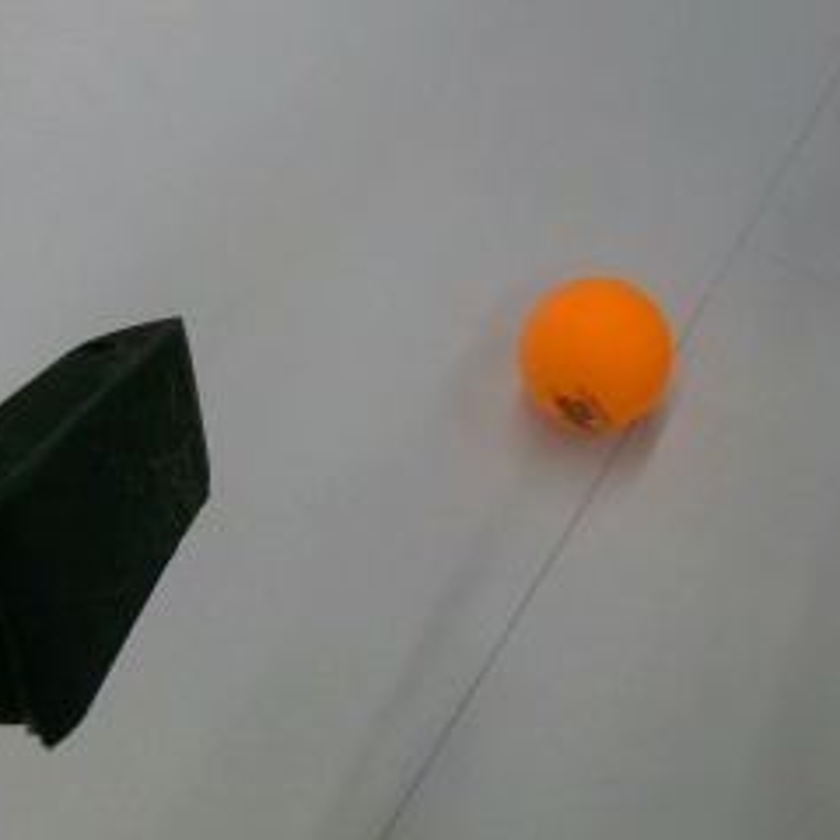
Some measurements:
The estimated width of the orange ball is 0.038 metres.
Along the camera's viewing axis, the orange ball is 0.184 metres out.
